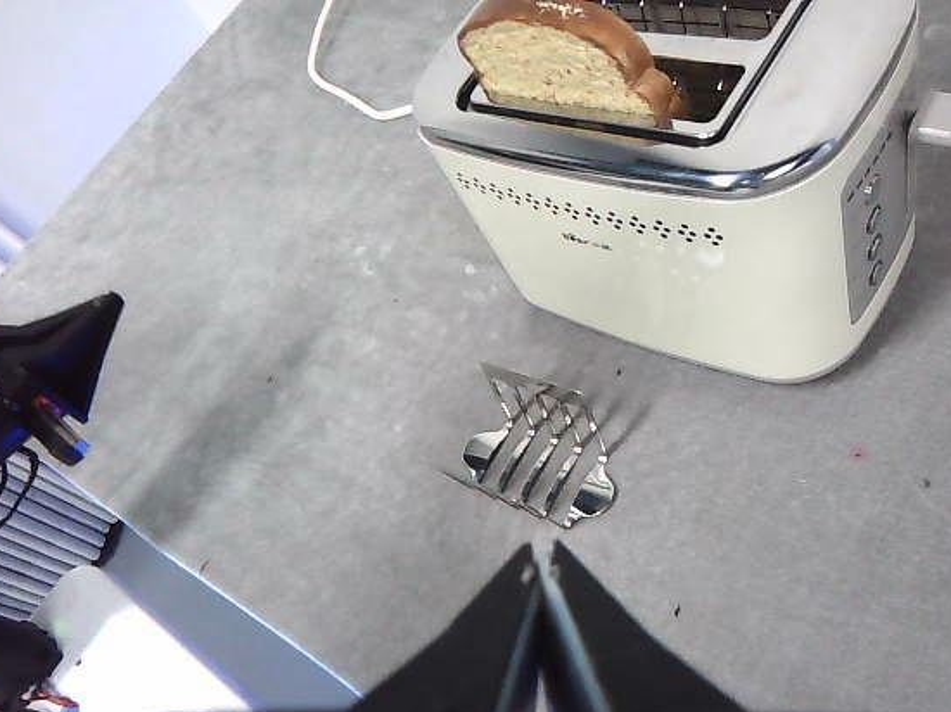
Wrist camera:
> Fingertips to the slice at x=564, y=64: how far (mm)? Roughly is fine. Say it as you would aloud.
three hundred four millimetres
